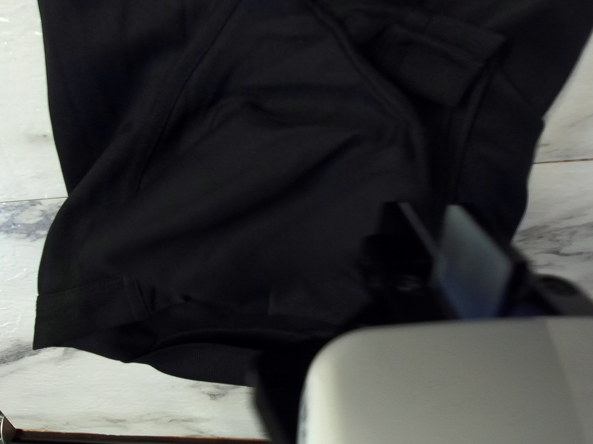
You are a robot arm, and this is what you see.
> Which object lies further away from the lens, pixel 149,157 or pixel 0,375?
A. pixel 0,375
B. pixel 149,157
A
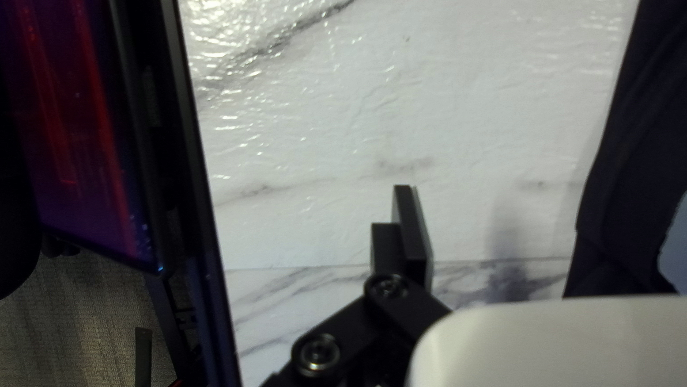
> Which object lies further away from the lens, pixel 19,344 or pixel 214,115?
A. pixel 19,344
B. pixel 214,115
A
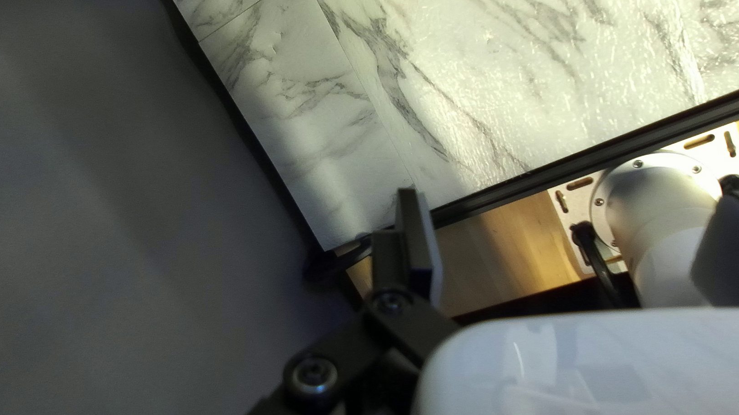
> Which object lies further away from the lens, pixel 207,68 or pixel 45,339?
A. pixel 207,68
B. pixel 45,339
A
